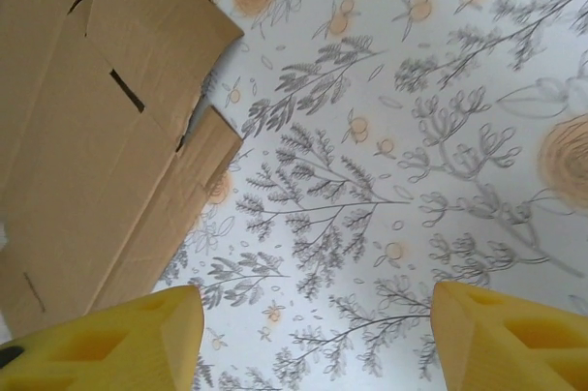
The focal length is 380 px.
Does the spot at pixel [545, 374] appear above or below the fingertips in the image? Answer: Below
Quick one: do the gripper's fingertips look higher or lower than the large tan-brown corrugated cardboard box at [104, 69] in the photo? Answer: Lower
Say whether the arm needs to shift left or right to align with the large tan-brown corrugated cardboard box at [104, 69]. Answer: Left
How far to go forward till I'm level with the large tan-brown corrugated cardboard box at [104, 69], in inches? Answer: 10.7 inches
